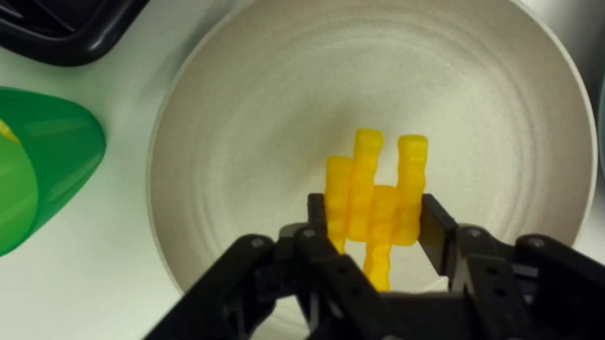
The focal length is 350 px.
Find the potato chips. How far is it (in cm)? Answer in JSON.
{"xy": [364, 198], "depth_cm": 15.9}
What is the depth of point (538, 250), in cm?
11.3
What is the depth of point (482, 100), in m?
0.21
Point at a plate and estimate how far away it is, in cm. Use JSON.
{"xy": [264, 118], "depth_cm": 20.9}
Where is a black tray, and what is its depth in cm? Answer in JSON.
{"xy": [78, 49], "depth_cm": 17.6}
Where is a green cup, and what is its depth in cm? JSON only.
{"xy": [68, 142], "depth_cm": 16.6}
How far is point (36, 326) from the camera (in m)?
0.26
